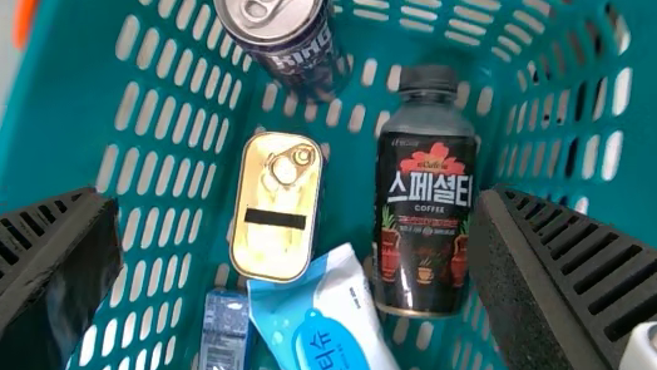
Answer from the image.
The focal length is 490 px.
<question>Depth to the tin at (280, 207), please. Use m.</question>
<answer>The depth is 0.335 m.</answer>
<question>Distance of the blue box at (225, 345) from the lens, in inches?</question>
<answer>The depth is 14.0 in.</answer>
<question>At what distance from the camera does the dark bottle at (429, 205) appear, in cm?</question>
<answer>It's about 30.5 cm away.</answer>
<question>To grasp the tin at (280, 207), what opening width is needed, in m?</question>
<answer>I'd say 0.055 m.</answer>
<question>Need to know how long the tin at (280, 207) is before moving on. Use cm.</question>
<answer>10.0 cm end to end.</answer>
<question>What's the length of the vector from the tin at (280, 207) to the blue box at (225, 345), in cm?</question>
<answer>Looks like 11.3 cm.</answer>
